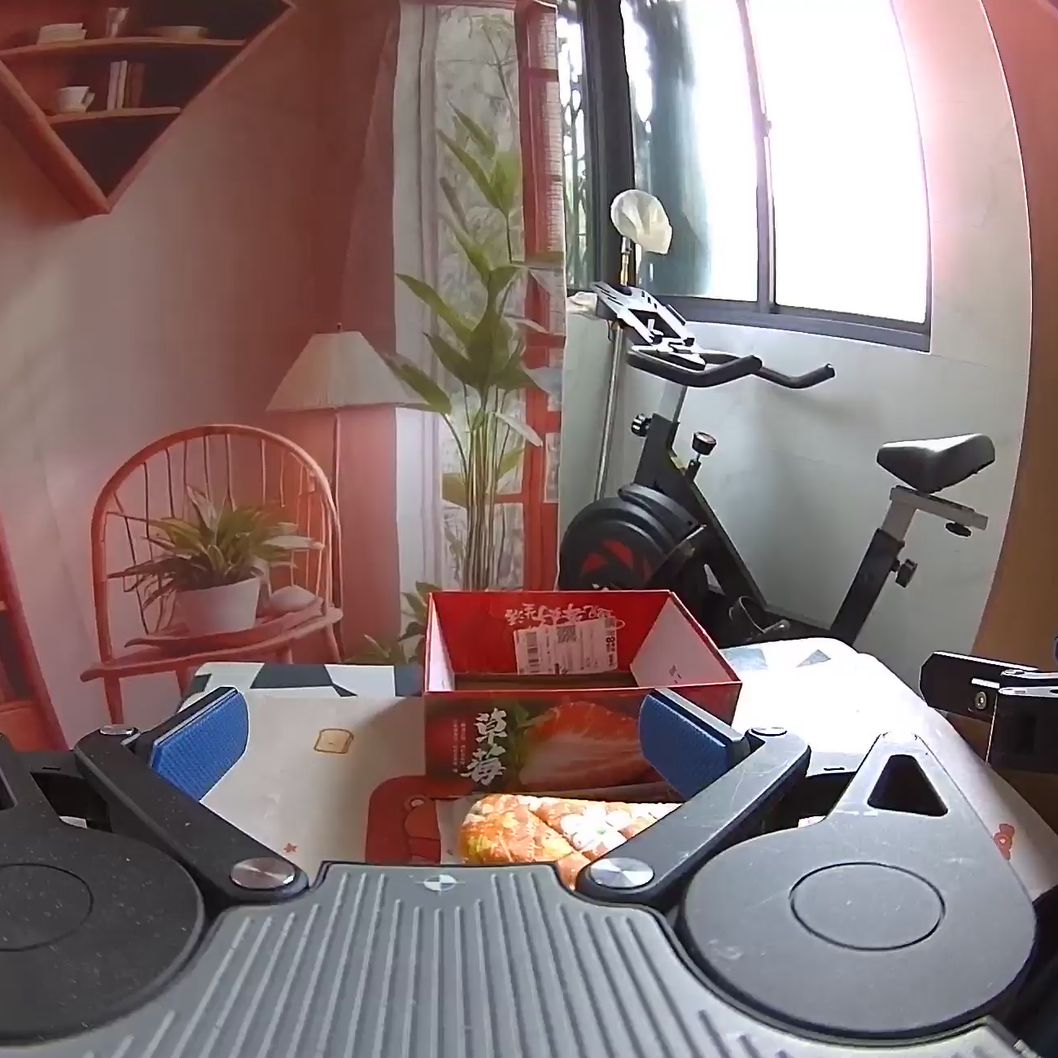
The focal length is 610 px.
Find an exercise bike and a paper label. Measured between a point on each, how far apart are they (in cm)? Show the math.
Exercise bike: at (657, 534), depth ~ 136.6 cm
Paper label: at (576, 648), depth ~ 75.6 cm
Offset in the image plane ~ 37.3 cm
Depth offset = 136.6 - 75.6 = 61.0 cm
Straight-line distance = sqrt(offset in the image plane**2 + depth offset**2) = sqrt(37.3**2 + 61.0**2) = 71.5 cm
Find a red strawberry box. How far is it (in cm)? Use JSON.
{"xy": [513, 721], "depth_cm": 53.8}
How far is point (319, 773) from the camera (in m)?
0.609
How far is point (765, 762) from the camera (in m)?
0.081
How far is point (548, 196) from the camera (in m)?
1.042
